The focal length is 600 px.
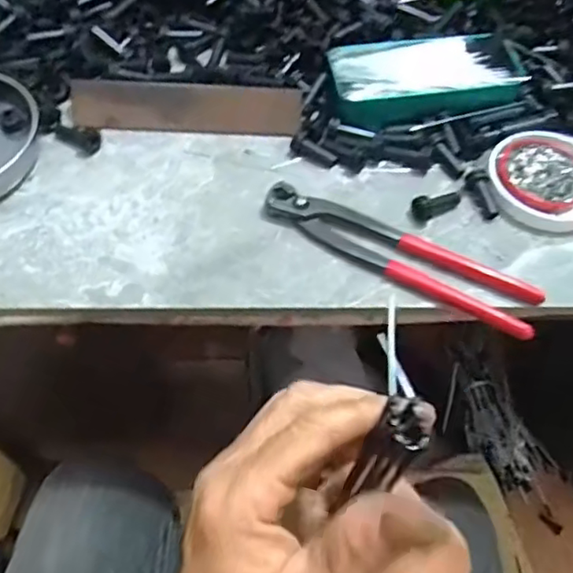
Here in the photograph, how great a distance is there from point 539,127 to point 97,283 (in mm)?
364

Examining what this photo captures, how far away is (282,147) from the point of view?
1.589 ft

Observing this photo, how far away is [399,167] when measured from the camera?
47.9 centimetres

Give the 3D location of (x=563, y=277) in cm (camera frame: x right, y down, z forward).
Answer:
(19.3, -0.6, 42.3)

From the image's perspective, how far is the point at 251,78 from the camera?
509 mm

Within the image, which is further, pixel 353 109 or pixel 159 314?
pixel 353 109

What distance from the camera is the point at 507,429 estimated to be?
1.09 m

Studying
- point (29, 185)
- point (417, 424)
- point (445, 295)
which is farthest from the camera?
point (29, 185)

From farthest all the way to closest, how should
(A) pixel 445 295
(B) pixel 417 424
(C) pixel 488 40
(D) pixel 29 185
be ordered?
(C) pixel 488 40, (D) pixel 29 185, (A) pixel 445 295, (B) pixel 417 424

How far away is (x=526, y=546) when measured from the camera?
1.05m

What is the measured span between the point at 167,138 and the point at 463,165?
234 millimetres

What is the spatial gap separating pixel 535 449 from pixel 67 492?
0.84 m

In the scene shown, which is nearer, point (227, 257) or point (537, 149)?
point (227, 257)

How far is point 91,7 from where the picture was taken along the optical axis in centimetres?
54.2

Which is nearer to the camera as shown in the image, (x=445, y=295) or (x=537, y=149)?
(x=445, y=295)

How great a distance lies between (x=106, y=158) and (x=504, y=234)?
0.31 meters

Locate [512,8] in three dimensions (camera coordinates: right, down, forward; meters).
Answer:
(0.215, -0.265, 0.576)

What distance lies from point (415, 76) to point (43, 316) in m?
0.34

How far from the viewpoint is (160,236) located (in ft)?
1.42

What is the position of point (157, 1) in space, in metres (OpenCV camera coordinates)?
(-0.118, -0.261, 0.552)

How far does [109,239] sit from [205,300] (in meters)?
0.09

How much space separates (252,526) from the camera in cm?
19.6

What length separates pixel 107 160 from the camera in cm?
47.4
